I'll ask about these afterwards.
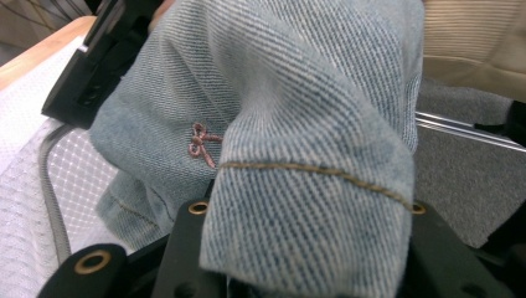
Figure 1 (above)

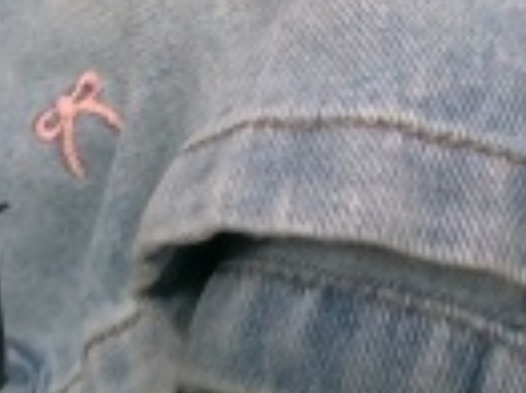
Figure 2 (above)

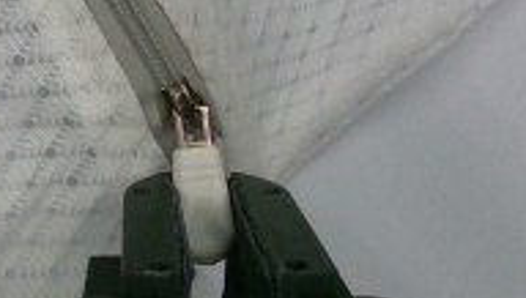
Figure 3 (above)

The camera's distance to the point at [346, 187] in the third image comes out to 0.153 m.
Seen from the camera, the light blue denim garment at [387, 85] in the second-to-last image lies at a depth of 0.108 m.
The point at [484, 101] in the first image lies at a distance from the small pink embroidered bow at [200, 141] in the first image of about 1.506 m.
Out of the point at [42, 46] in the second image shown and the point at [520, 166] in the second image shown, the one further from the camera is the point at [42, 46] in the second image shown.
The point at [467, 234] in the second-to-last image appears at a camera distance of 0.104 m.
